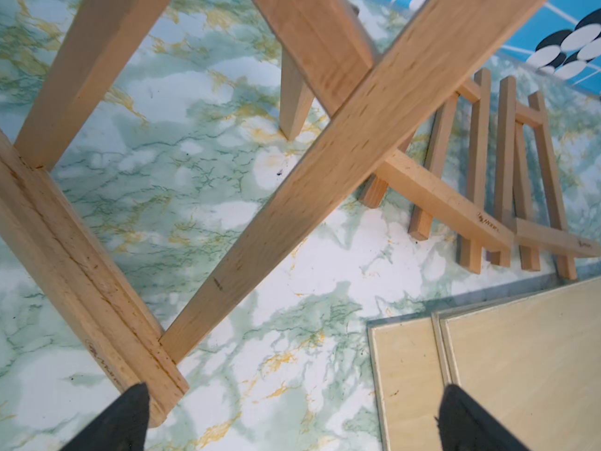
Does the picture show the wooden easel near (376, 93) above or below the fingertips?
above

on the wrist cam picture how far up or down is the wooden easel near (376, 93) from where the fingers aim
8.0 centimetres up

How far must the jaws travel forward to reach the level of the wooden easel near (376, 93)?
2.6 centimetres

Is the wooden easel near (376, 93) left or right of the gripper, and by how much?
2.3 centimetres to the right

